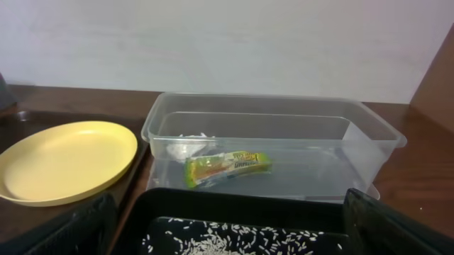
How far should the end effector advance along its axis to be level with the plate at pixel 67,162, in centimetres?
Approximately 22.0 cm.

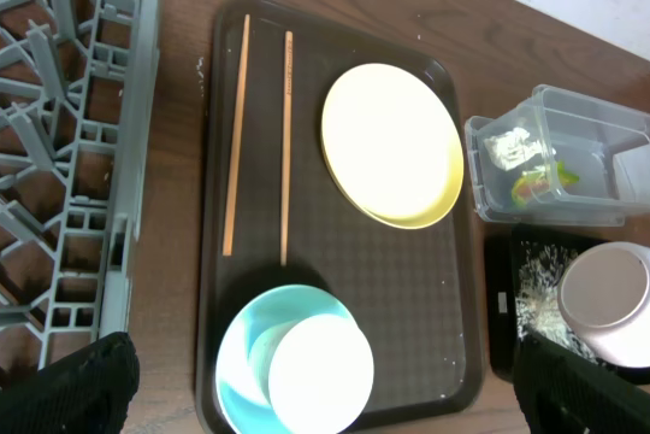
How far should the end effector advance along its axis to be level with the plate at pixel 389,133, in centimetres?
Approximately 36.4 cm.

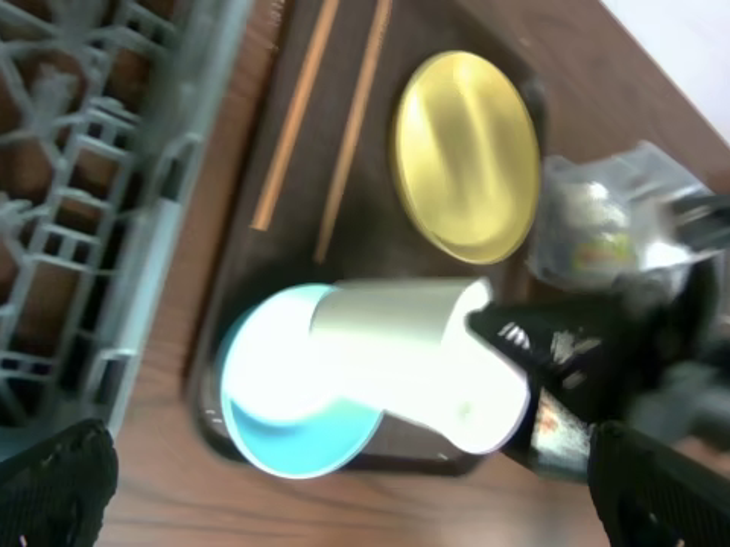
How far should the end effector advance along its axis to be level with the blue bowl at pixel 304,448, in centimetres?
Approximately 17.2 cm.

